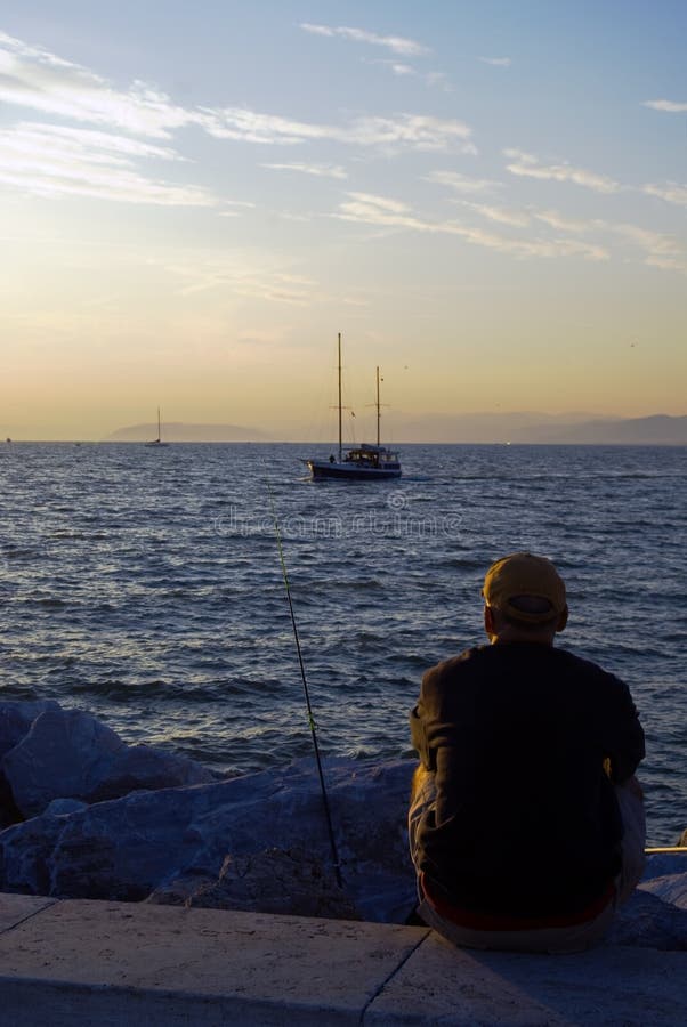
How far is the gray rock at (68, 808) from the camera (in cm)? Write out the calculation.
Endpoints: (45, 808), (87, 806)
Actual size ≈ 23.8 cm
Apparent size = √((87 − 45)² + (808 − 806)²) = 42 px
Focal length ≈ 1020 px
Distance from the camera = focal length × actual size ÷ apparent size = 1020 × 23.8 ÷ 42 = 578.0 cm
